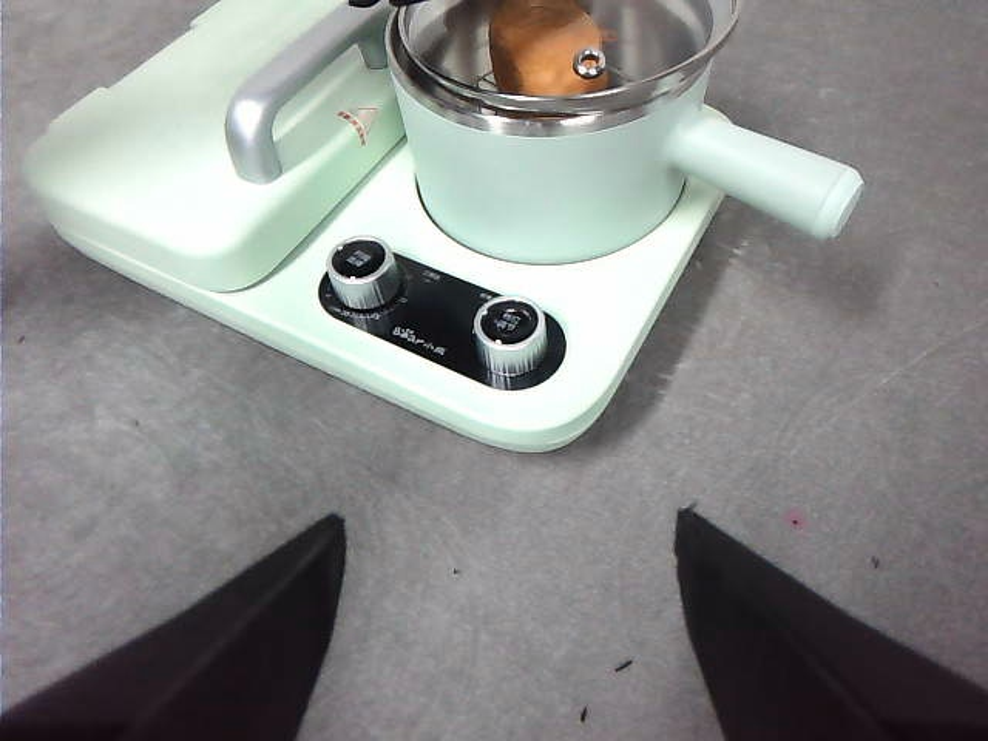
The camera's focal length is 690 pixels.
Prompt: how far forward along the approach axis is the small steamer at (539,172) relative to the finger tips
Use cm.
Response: 22.0 centimeters

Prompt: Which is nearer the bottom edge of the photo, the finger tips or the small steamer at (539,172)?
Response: the finger tips

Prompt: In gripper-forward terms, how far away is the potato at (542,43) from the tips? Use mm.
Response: 257 millimeters

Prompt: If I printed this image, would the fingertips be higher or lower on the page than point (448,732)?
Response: higher

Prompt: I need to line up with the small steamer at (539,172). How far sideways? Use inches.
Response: right: 0.6 inches

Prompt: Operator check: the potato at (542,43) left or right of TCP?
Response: right

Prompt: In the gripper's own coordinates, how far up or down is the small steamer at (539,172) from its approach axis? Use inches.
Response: up: 1.6 inches

